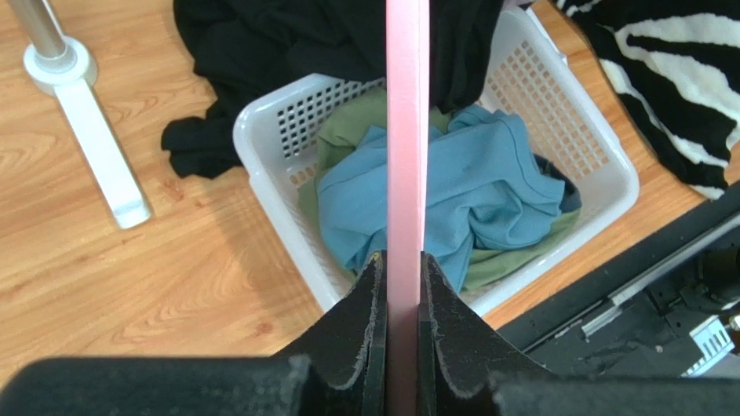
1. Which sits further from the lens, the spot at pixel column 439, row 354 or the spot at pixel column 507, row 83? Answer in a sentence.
Out of the spot at pixel column 507, row 83 and the spot at pixel column 439, row 354, the one further from the camera is the spot at pixel column 507, row 83.
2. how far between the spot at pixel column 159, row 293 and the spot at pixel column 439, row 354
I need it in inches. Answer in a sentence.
Between the spot at pixel column 159, row 293 and the spot at pixel column 439, row 354, the distance is 18.9 inches.
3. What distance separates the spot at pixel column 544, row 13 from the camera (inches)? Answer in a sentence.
The scene depth at the spot at pixel column 544, row 13 is 27.1 inches.
